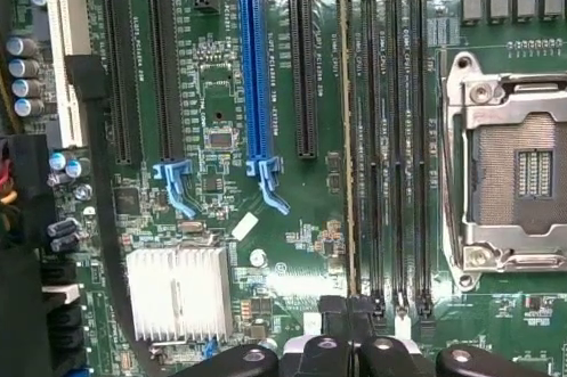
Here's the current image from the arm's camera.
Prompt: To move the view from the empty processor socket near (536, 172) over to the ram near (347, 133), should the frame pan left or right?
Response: left

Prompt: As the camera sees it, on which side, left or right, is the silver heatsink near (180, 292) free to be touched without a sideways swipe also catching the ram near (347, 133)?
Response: left

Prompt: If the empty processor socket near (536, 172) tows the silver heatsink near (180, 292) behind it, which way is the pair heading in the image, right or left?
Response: right

